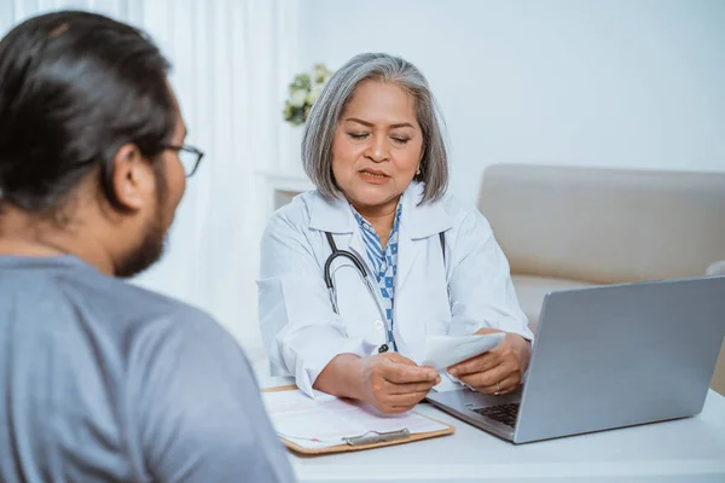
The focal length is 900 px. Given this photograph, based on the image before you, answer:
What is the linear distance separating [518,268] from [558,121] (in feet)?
2.55

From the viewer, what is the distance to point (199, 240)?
4.39 metres

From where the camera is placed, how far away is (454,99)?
14.5 feet

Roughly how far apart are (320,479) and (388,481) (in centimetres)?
9

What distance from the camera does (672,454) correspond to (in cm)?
133

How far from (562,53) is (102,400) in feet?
12.4

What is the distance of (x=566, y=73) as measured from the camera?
4184 mm

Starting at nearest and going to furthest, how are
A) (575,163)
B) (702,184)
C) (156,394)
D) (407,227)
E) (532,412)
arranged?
(156,394) → (532,412) → (407,227) → (702,184) → (575,163)

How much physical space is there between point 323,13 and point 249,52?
0.47 meters

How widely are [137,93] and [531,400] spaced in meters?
0.76

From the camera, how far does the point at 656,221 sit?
3.59m

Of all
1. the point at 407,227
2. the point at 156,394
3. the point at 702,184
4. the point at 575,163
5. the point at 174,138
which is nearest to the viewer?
the point at 156,394

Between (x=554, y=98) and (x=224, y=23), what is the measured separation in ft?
5.30

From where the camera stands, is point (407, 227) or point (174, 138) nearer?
point (174, 138)

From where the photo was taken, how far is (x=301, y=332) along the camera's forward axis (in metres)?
1.68

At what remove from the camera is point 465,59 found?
4.37 meters

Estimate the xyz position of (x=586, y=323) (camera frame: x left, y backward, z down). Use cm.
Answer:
(-32, -128, 12)

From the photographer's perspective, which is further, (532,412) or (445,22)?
(445,22)

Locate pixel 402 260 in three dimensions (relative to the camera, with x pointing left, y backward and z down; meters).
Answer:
(-0.09, -1.93, 0.04)

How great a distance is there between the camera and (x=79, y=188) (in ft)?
2.64

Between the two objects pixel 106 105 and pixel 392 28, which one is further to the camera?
pixel 392 28

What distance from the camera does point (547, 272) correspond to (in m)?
3.85

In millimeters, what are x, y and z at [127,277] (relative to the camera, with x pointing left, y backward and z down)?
(235, -901, 36)
